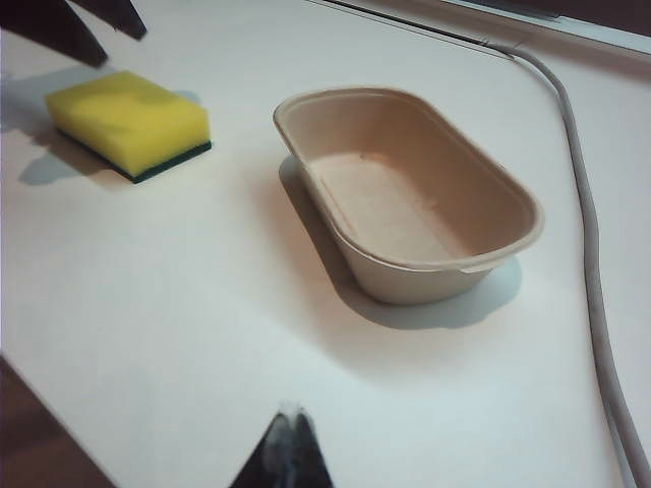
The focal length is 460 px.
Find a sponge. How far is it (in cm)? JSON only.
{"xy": [127, 116], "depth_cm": 32.6}
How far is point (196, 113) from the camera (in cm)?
33.9
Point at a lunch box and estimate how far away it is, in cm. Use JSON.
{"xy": [407, 280], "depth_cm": 22.0}
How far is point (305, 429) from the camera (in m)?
0.20
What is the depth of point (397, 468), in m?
0.19
